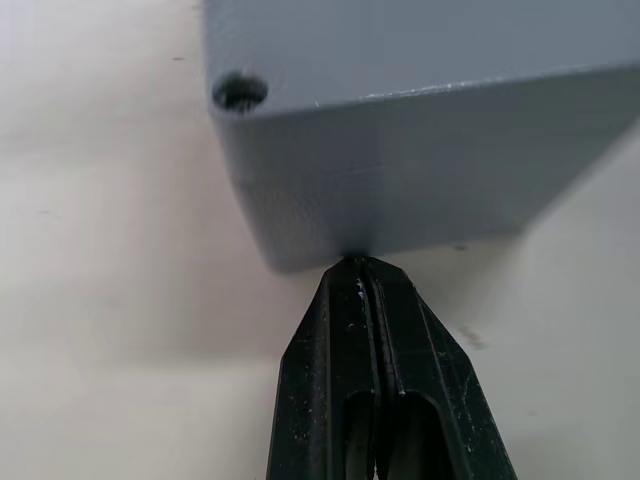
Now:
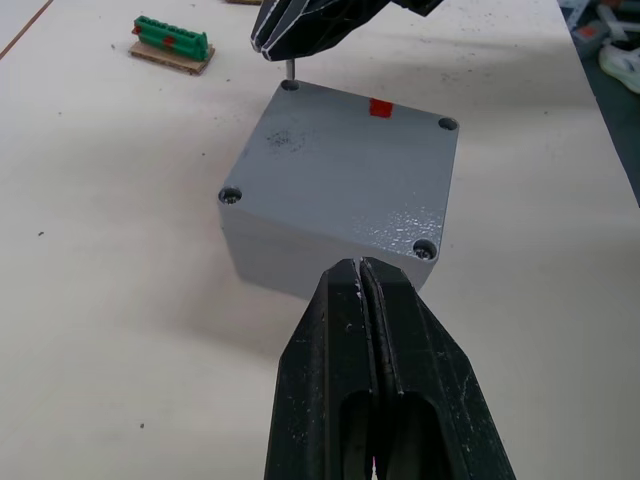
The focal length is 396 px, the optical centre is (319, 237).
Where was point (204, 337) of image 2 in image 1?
[202, 346]
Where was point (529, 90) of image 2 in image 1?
out of view
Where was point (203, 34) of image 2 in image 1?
out of view
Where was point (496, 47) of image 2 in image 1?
out of view
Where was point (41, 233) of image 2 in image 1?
out of view
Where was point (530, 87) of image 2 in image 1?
out of view
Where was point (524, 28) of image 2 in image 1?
out of view
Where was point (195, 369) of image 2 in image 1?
[189, 404]
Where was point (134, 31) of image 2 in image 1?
out of view
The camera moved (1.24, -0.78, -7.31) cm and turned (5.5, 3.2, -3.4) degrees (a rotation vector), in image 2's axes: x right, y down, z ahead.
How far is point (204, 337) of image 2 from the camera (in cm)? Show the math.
Same point in image 1: (202, 346)
Lens distortion: small
Without the rotation = (202, 346) rotated by (-5.5, -3.2, 3.4) degrees = (166, 382)
Parallax in y = 382 - 337 = 45 px
Pixels from centre = 382 - 237 = 145 px
Depth = (focal length × move down - pixels from centre × move ahead) / parallax = (396 × (-0.78) - 145 × (-7.31)) / 45 = (-308.88 - (-1059.95)) / 45 = 751.07 / 45 = 16.7 cm
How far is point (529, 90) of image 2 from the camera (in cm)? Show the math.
Same point in image 1: out of view, so can't triangulate
Depth ≈ 26.7 cm
